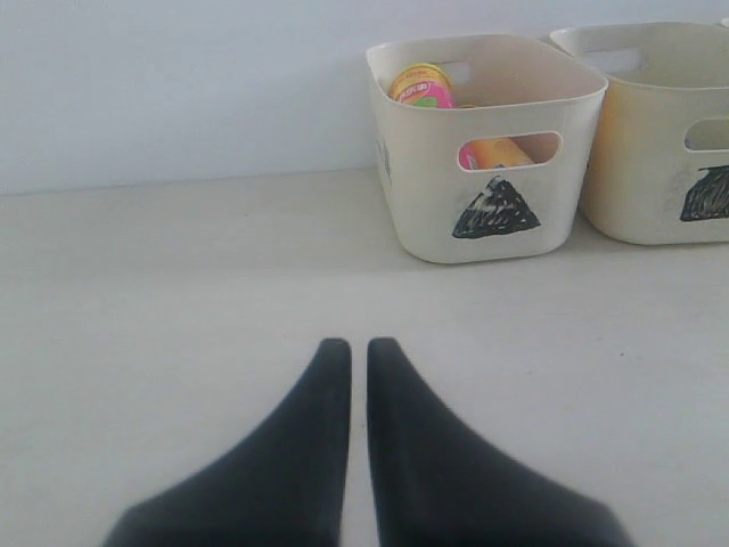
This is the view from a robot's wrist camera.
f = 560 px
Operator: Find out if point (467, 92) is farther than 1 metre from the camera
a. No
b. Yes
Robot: a
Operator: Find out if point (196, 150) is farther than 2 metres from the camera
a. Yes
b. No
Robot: b
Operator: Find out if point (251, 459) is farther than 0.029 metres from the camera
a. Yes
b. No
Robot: a
